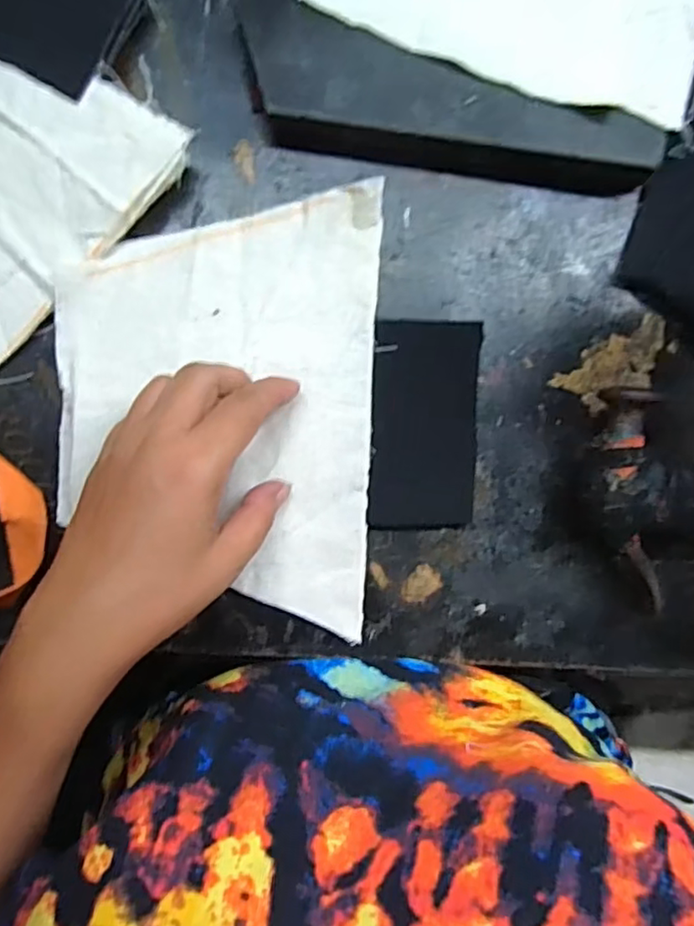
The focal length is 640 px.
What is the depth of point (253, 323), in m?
0.321
